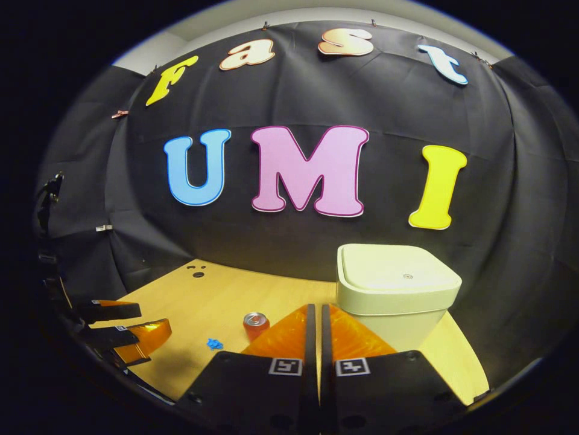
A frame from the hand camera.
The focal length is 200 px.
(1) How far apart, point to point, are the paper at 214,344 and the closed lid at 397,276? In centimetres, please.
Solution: I get 46.9 centimetres.
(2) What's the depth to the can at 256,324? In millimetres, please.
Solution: Roughly 347 millimetres.
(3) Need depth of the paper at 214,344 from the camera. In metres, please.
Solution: Around 0.368 metres.
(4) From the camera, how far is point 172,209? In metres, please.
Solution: Maybe 0.709 metres.
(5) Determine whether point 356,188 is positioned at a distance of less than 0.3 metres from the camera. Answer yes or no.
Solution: no
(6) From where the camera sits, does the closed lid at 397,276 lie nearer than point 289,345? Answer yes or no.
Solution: no
